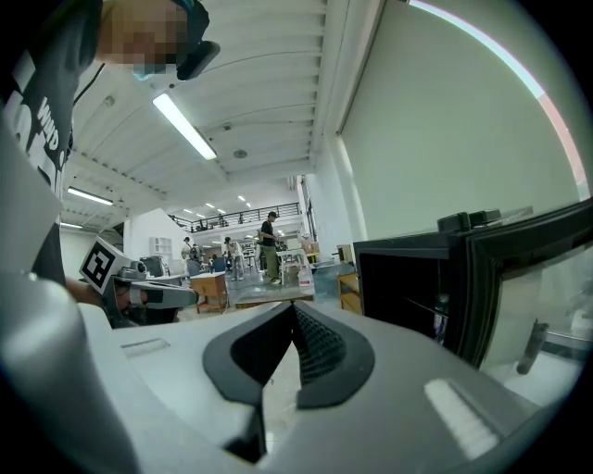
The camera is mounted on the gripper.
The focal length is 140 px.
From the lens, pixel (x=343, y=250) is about 70.0 in away.
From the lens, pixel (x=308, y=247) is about 163.3 in away.
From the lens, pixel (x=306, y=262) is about 108.5 in away.
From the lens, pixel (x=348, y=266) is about 59.6 in away.
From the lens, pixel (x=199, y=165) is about 86.1 in away.
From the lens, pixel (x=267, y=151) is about 90.6 in away.
